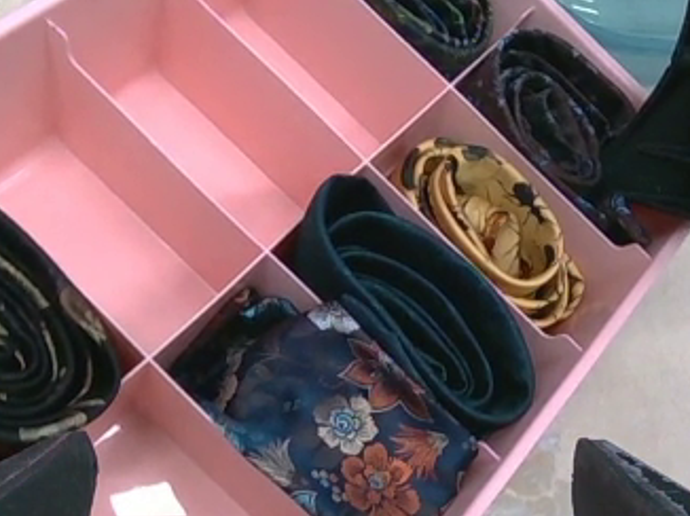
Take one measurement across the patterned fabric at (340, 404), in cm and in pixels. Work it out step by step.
True span ~ 5.8 cm
Edge pixels: (269, 477), (388, 357)
Span in pixels = sqrt((388 - 269)**2 + (477 - 357)**2) = 169 px
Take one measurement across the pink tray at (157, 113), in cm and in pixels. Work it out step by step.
True span ~ 23.4 cm
Edge pixels: (25, 9), (510, 477)
Span in pixels = sqrt((510 - 25)**2 + (477 - 9)**2) = 674 px
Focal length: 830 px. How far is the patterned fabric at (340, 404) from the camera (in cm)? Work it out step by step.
Depth = focal length * true span / span in pixels = 830 * 5.8 / 169 = 28.5 cm
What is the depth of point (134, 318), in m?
0.34
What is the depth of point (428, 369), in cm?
29.9
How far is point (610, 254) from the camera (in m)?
0.35
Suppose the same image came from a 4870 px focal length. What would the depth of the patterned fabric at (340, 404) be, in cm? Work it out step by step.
Depth = focal length * true span / span in pixels = 4870 * 5.8 / 169 = 167.1 cm
